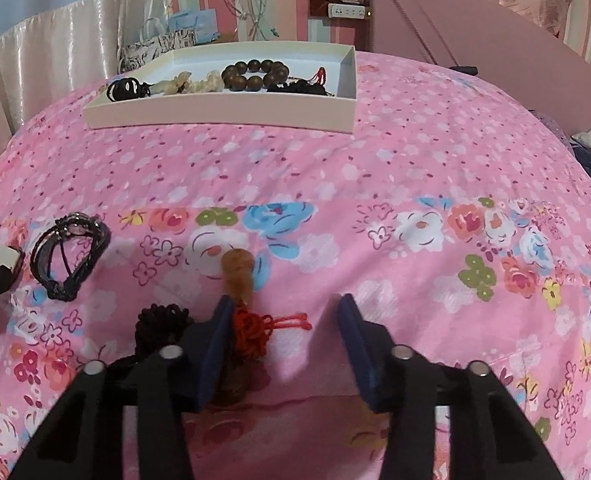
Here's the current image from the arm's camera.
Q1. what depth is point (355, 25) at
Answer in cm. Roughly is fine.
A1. 83

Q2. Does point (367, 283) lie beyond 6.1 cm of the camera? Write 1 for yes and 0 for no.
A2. 1

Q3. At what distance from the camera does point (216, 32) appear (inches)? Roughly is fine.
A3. 33

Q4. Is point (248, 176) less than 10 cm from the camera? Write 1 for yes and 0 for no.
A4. 0

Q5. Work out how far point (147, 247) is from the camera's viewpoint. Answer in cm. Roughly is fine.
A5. 15

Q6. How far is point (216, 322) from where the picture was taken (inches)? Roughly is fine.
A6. 4

